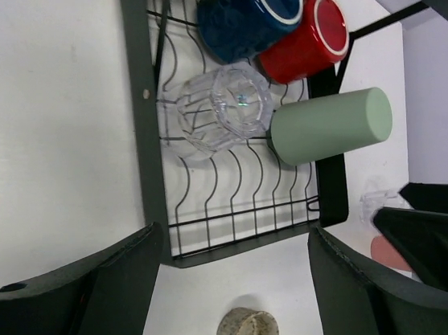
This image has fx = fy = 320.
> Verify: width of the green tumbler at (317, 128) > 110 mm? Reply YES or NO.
NO
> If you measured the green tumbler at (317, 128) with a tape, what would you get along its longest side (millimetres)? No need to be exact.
147 mm
